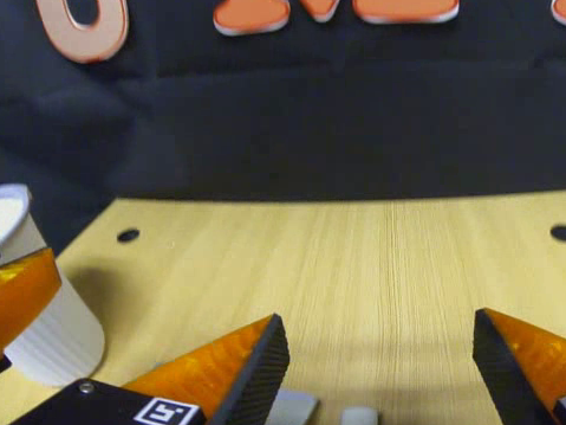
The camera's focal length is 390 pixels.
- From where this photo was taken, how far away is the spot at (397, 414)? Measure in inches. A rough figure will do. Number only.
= 13
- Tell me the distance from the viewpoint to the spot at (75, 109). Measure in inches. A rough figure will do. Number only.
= 24
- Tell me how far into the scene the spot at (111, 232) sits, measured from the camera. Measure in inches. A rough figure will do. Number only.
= 29
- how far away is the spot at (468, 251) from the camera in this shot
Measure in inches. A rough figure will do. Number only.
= 20
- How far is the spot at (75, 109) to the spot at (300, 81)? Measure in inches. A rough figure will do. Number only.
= 17
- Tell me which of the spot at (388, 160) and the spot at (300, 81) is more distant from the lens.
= spot at (388, 160)
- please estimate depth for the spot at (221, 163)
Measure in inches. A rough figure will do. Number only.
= 25
